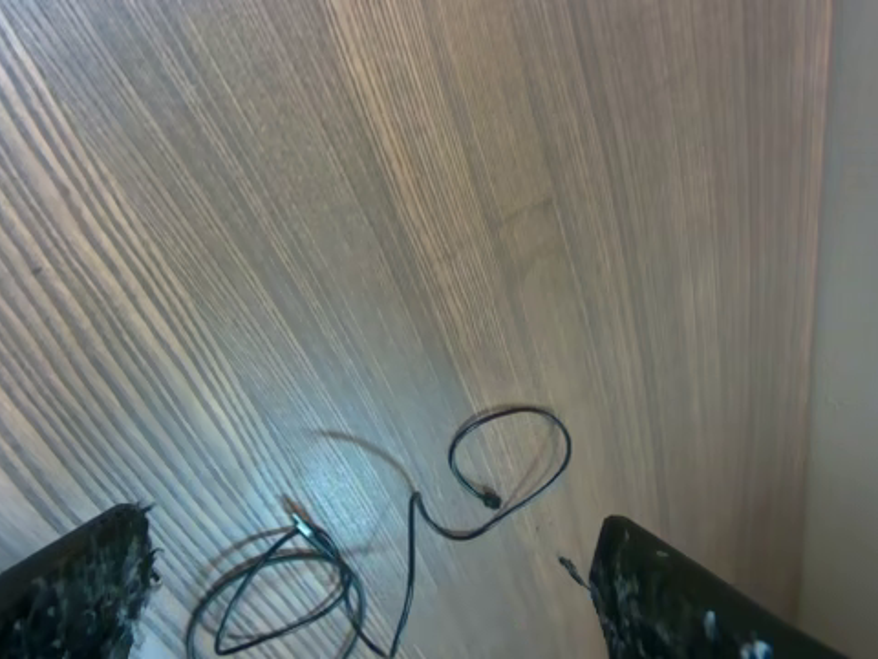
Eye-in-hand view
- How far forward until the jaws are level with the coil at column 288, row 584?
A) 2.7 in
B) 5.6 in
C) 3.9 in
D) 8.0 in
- D) 8.0 in
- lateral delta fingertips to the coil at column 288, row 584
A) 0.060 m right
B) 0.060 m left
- B) 0.060 m left
